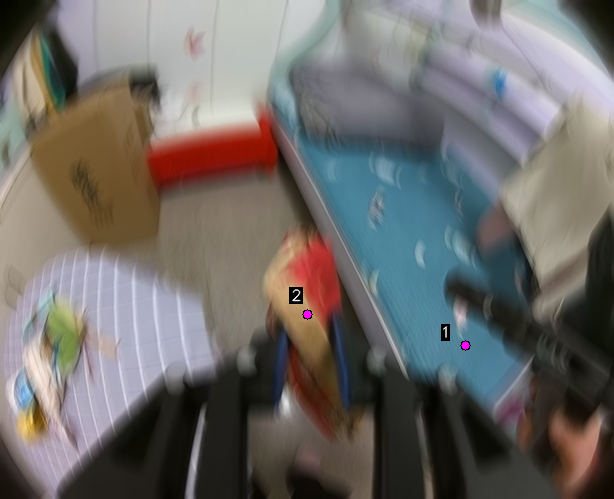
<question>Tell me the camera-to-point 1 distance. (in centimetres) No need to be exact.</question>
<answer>It's roughly 60 cm from the lens.</answer>
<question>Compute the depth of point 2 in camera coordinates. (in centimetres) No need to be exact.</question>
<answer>I'd say 10 cm.</answer>
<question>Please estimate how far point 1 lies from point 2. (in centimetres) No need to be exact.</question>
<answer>~76 cm</answer>
